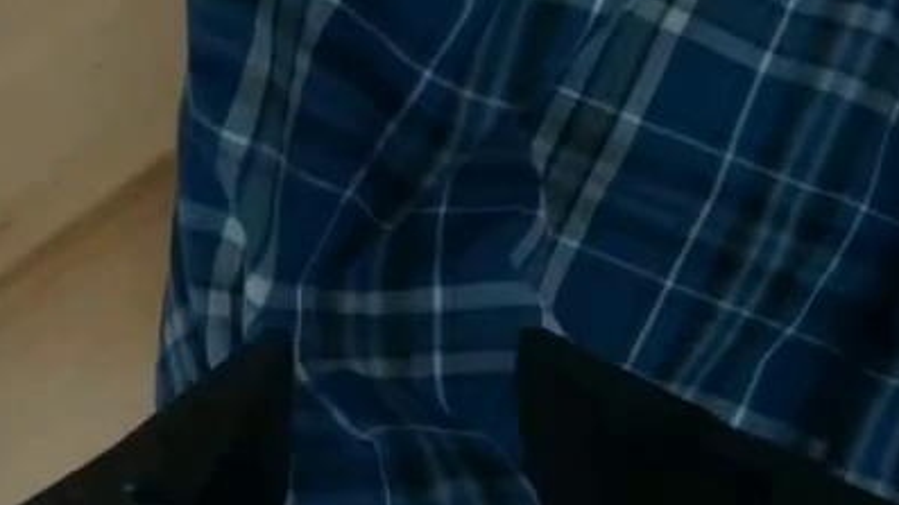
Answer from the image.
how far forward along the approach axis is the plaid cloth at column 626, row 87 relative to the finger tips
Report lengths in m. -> 0.107 m
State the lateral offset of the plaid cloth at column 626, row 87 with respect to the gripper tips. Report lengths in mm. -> right by 68 mm
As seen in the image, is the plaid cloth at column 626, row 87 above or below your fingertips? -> above
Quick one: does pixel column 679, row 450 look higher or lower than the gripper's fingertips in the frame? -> lower
